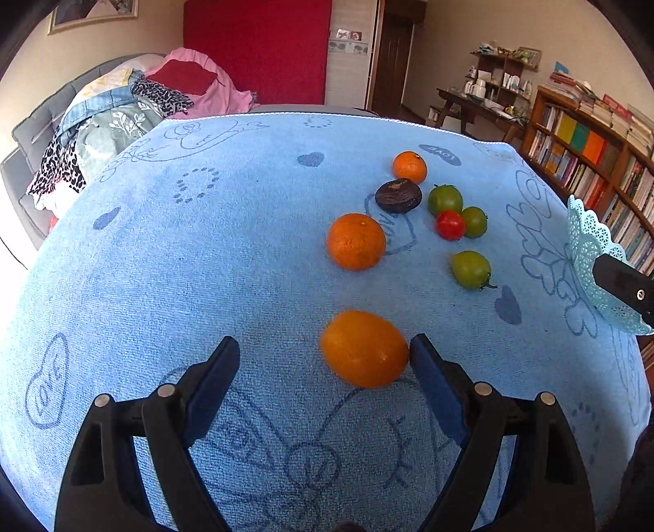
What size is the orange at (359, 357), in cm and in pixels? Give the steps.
Actual size: about 3.5 cm
Endpoints: (346, 382), (381, 317)
Size in pixels = sqrt((381 - 346)^2 + (382 - 317)^2) = 74 px
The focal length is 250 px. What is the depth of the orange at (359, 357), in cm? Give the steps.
Distance = focal length * actual size / size in pixels = 250 * 3.5 / 74 = 11.8 cm
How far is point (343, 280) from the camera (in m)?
0.17
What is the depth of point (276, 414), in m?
0.11
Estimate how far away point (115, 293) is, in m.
0.14
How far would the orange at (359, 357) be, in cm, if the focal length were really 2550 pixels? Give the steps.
Distance = focal length * actual size / size in pixels = 2550 * 3.5 / 74 = 120.6 cm
